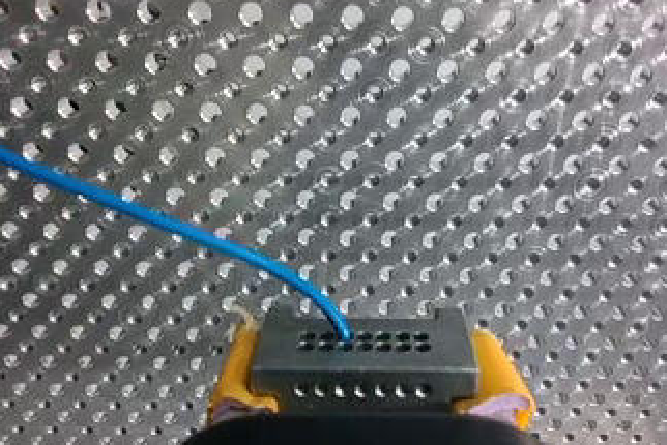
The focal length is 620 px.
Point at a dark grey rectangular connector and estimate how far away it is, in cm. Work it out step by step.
Position in the image: (404, 369)
Edges: (253, 360), (475, 360)
Size in the image = 475 − 253 = 222 px
Physical size ≈ 3.7 cm
Depth = focal length × physical size ÷ size in the image = 620 × 3.7 ÷ 222 = 10.3 cm
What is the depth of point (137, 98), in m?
0.256
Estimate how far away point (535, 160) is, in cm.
27.2
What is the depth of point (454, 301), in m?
0.306
